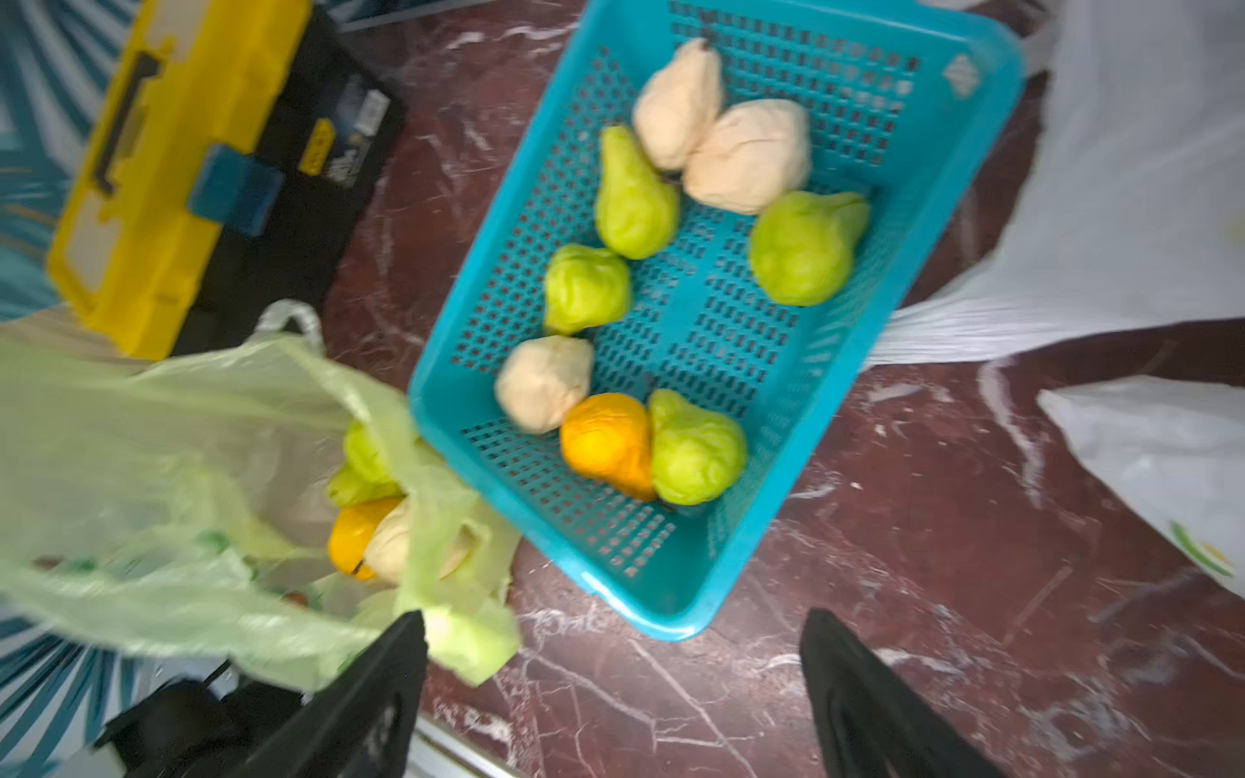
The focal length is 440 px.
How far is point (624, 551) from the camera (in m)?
0.296
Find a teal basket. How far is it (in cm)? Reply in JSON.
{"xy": [905, 76], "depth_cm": 25.2}
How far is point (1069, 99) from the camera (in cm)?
20.9
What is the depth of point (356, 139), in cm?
48.5
